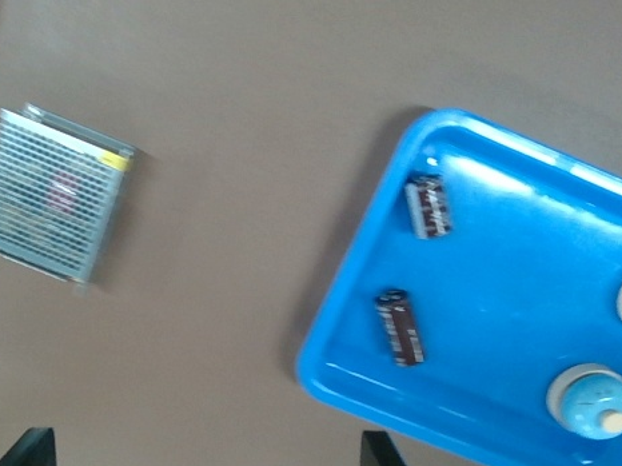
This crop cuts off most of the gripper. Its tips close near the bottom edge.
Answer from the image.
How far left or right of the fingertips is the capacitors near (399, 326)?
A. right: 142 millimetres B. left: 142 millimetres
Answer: A.
